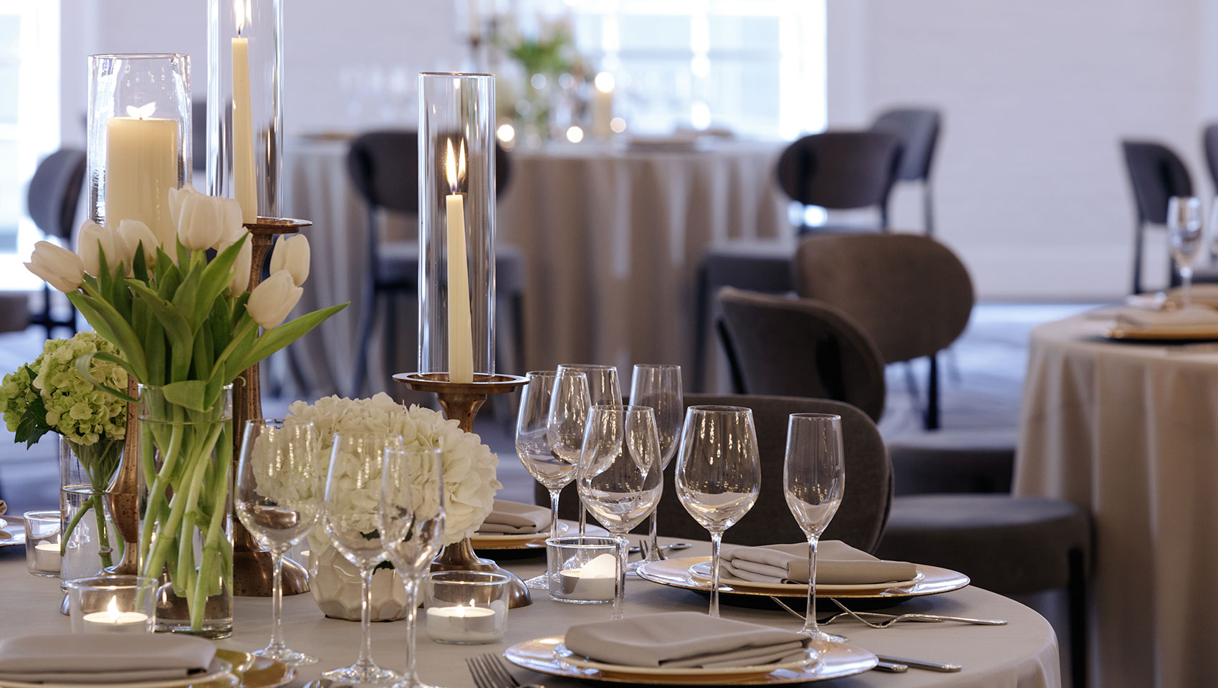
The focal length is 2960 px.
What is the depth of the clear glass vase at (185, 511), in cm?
260.3
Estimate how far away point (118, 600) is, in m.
2.511
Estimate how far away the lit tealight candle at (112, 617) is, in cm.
250.8
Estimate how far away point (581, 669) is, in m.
2.510
